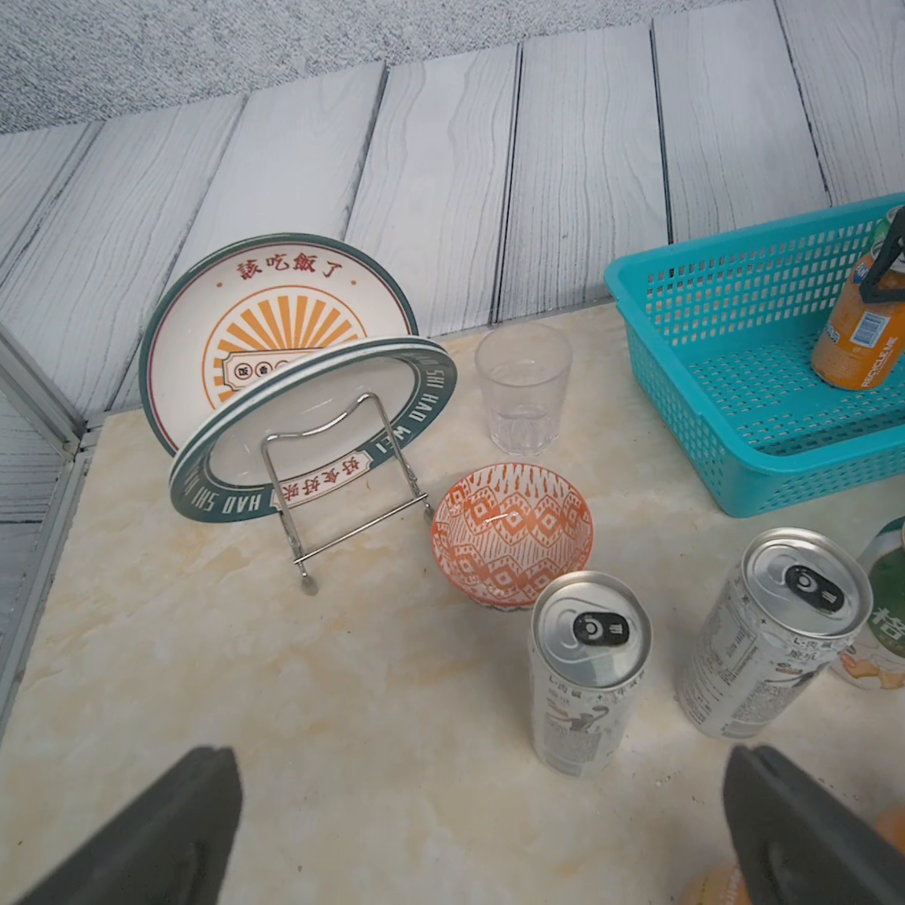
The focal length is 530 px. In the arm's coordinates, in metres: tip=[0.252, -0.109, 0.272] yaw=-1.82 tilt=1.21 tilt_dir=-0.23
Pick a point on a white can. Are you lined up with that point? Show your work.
White can: at (789, 615)
Spot straight below the gripper: (497, 904)
Offset right in the image ≈ 0.136 m
Offset up in the image ≈ 0.082 m
Image right, in the arm's axes = (cos(yaw), sin(yaw)) = (cos(-1.82), sin(-1.82)) = (-0.247, -0.969)
Image up, in the arm's axes = (-sin(yaw), cos(yaw)) = (0.969, -0.247)
Move = offset right × image right + offset up × image up = 0.136 × (-0.247, -0.969) + 0.082 × (0.969, -0.247) = (0.046, -0.152) m
Goal = tip + move = (0.252, -0.109) + (0.046, -0.152) = (0.298, -0.261) m
Distance to move = √(0.046² + (-0.152)²) = 0.159 m
Lined up (within 0.02 m)? 0.159 ≥ 0.02, so no
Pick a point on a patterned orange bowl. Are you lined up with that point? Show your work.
Patterned orange bowl: at (512, 529)
Spot straight below the gripper: (497, 904)
Offset right in the image ≈ 0.023 m
Offset up in the image ≈ 0.218 m
Image right, in the arm's axes = (cos(yaw), sin(yaw)) = (cos(-1.82), sin(-1.82)) = (-0.247, -0.969)
Image up, in the arm's axes = (-sin(yaw), cos(yaw)) = (0.969, -0.247)
Move = offset right × image right + offset up × image up = 0.023 × (-0.247, -0.969) + 0.218 × (0.969, -0.247) = (0.206, -0.076) m
Goal = tip + move = (0.252, -0.109) + (0.206, -0.076) = (0.458, -0.185) m
Distance to move = √(0.206² + (-0.076)²) = 0.220 m
Lined up (within 0.02 m)? 0.220 ≥ 0.02, so no
